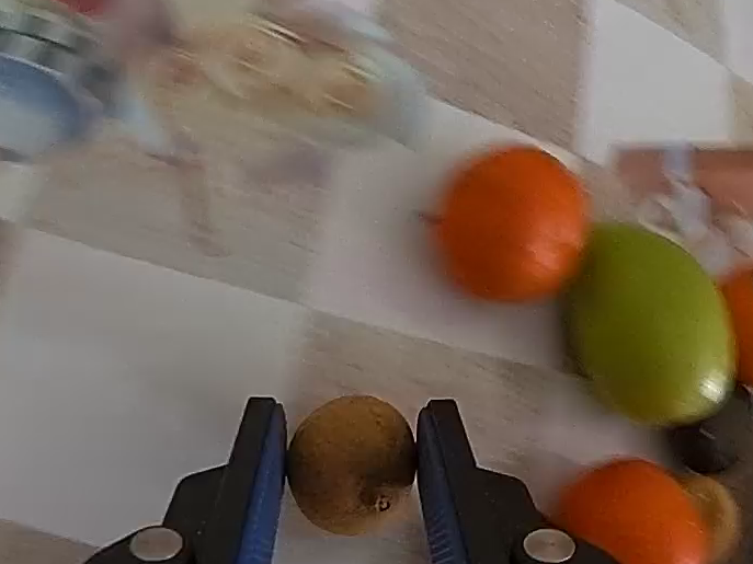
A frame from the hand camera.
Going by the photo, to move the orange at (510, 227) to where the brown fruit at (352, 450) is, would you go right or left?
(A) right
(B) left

B

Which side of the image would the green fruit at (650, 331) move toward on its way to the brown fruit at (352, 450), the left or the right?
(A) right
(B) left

B

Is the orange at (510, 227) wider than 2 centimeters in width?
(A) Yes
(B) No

A

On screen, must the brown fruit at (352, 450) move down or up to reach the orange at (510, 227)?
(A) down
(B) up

B

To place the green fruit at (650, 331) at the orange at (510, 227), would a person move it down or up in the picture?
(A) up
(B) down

A

